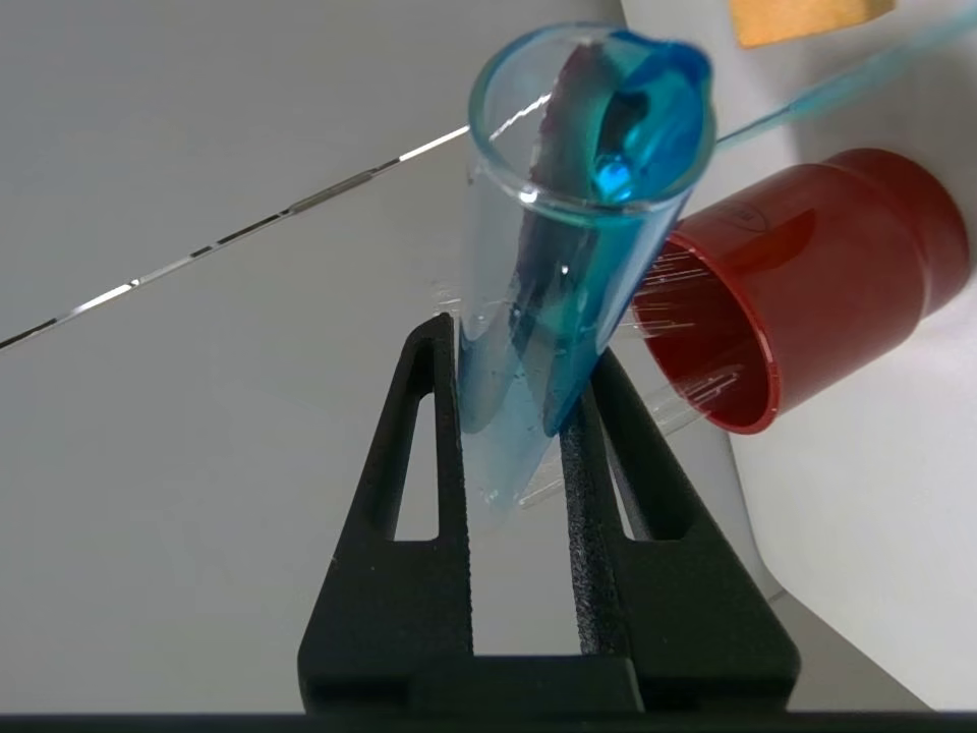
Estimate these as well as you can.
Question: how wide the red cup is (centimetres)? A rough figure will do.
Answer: 7

